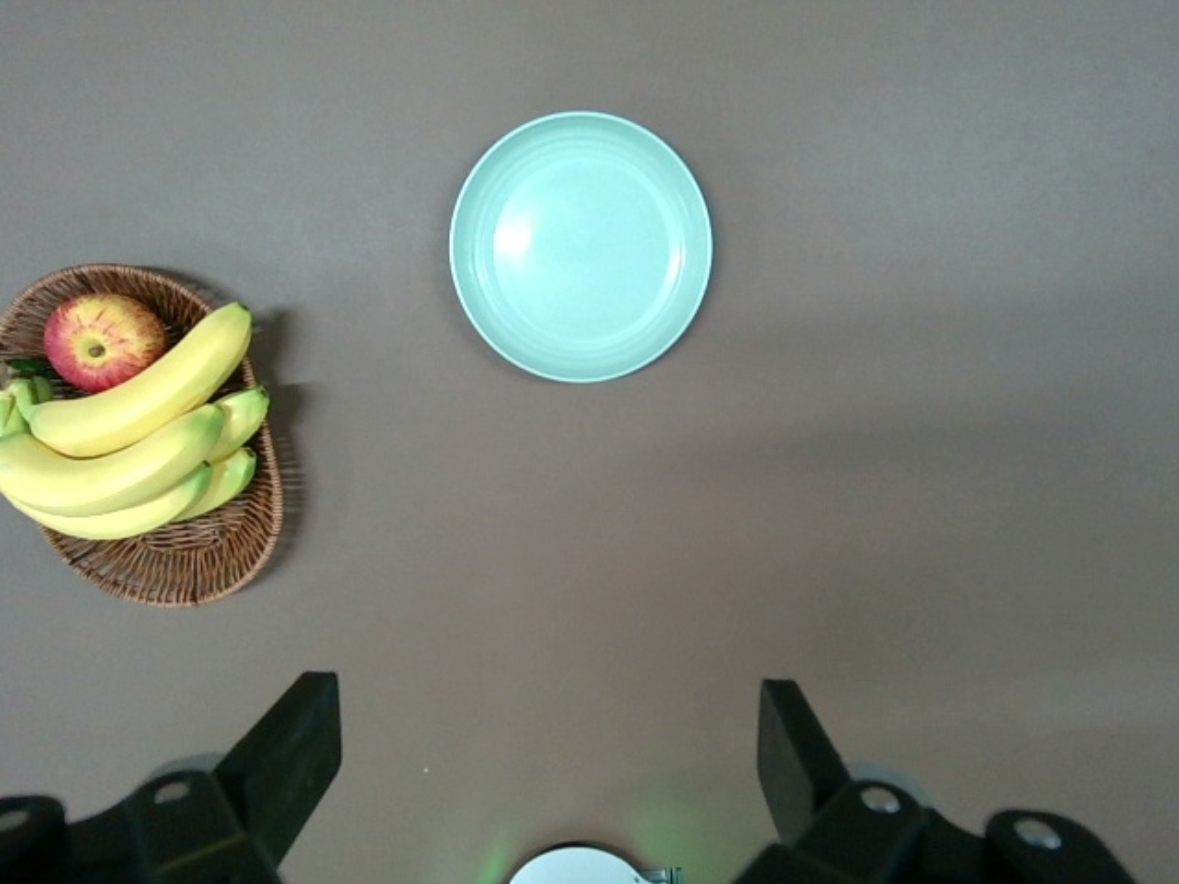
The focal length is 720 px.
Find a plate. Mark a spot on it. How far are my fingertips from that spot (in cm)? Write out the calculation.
Where the fingertips would meet: at (550, 719), depth ≈ 16.4 cm
Plate: at (579, 225), depth ≈ 55.6 cm
Forward = object depth - fingertip depth = 55.6 - 16.4 = 39.2 cm
Right of the fingertips ≈ -0.2 cm
Down from the fingertips ≈ -23.7 cm
Straight-line distance = sqrt(forward^2 + right^2 + down^2) = sqrt(39.2^2 + (-0.2)^2 + (-23.7)^2) = 45.8 cm
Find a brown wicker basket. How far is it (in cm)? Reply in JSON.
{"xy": [190, 562], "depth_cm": 59.9}
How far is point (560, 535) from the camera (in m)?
0.62
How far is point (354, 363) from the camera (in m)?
0.58
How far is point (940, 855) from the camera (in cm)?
10.0
